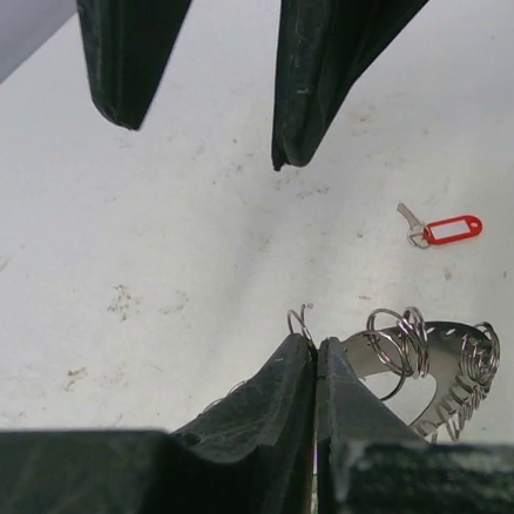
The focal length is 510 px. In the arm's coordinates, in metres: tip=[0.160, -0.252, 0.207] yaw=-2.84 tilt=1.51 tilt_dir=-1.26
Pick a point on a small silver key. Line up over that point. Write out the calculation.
Small silver key: pixel (417, 228)
Spot straight below the gripper: (363, 504)
Offset right in the image ≈ 0.051 m
Offset up in the image ≈ 0.215 m
Image right, in the arm's axes = (cos(yaw), sin(yaw)) = (cos(-2.84), sin(-2.84)) = (-0.955, -0.297)
Image up, in the arm's axes = (-sin(yaw), cos(yaw)) = (0.297, -0.955)
Move = offset right × image right + offset up × image up = 0.051 × (-0.955, -0.297) + 0.215 × (0.297, -0.955) = (0.015, -0.220) m
Target = tip + move = (0.160, -0.252) + (0.015, -0.220) = (0.175, -0.472) m
Distance to move = √(0.015² + (-0.220)²) = 0.221 m
Lined up to begin with (within 0.02 m)? 0.221 ≥ 0.02, so no
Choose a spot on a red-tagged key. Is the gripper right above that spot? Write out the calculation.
Red-tagged key: pixel (461, 228)
Spot straight below the gripper: (363, 504)
Offset right in the image ≈ 0.086 m
Offset up in the image ≈ 0.210 m
Image right, in the arm's axes = (cos(yaw), sin(yaw)) = (cos(-2.84), sin(-2.84)) = (-0.955, -0.297)
Image up, in the arm's axes = (-sin(yaw), cos(yaw)) = (0.297, -0.955)
Move = offset right × image right + offset up × image up = 0.086 × (-0.955, -0.297) + 0.210 × (0.297, -0.955) = (-0.020, -0.226) m
Target = tip + move = (0.160, -0.252) + (-0.020, -0.226) = (0.140, -0.478) m
Distance to move = √((-0.020)² + (-0.226)²) = 0.227 m
Lined up (within 0.02 m)? 0.227 ≥ 0.02, so no
